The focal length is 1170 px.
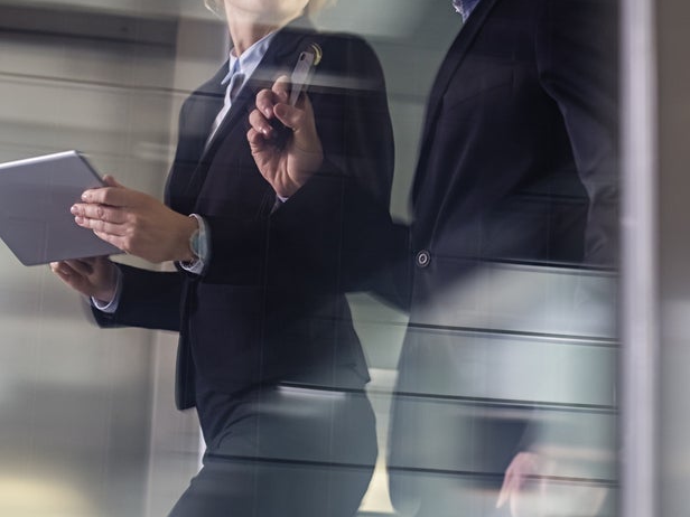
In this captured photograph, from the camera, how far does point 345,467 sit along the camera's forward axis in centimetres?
114

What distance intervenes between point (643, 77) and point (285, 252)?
0.39 m

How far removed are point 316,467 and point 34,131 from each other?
41 centimetres

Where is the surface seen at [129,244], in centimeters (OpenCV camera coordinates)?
(-20, -1, 112)

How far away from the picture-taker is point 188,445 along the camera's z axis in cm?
110

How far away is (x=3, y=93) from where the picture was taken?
3.54 ft

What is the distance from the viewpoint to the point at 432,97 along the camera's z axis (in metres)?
1.19

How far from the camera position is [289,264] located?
1.17m

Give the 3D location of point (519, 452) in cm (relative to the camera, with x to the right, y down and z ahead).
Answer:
(17, 19, 117)

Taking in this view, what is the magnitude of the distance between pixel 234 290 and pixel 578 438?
37 cm

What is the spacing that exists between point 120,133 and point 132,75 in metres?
0.06

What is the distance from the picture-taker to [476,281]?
1.18m

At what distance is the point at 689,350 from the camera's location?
43.6 inches

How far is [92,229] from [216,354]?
0.17m

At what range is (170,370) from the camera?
1103 mm

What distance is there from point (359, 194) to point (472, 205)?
0.39 ft

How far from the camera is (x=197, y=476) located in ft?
3.63

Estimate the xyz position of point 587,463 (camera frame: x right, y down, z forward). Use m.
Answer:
(0.24, 0.20, 1.15)
